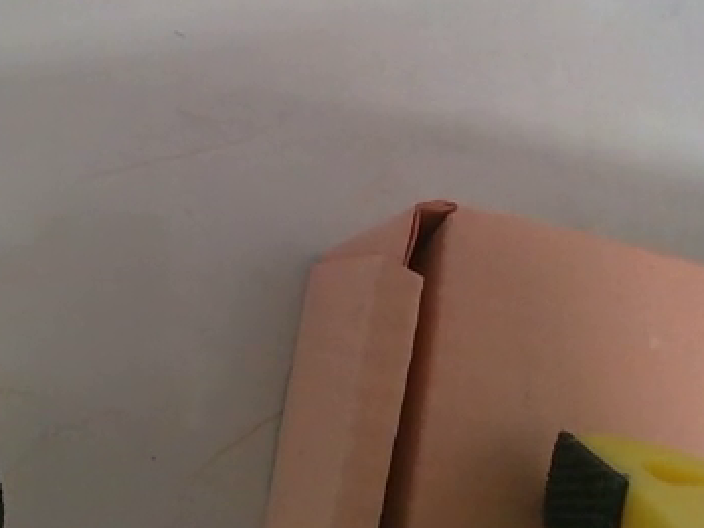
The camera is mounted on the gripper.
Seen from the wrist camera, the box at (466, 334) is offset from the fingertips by 0.9 inches to the right.
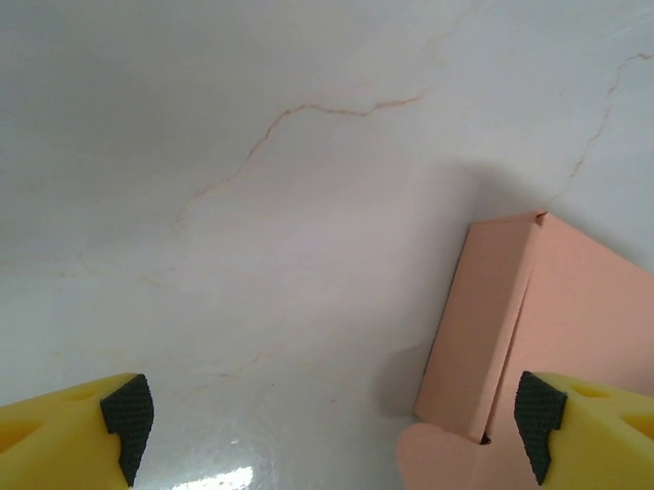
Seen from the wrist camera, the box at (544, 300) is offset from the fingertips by 3.6 inches to the right.
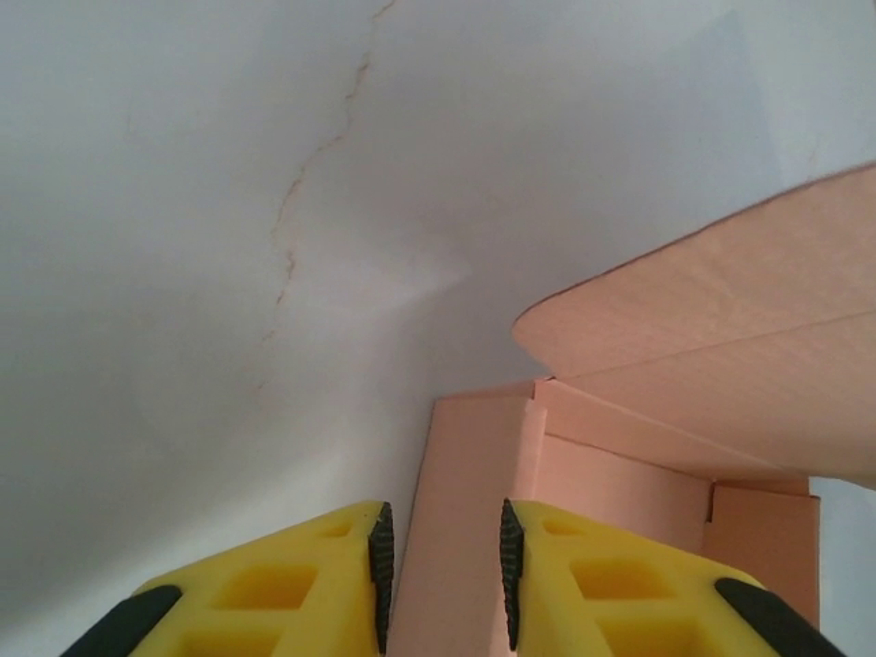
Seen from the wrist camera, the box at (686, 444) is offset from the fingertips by 3.0 inches to the right.
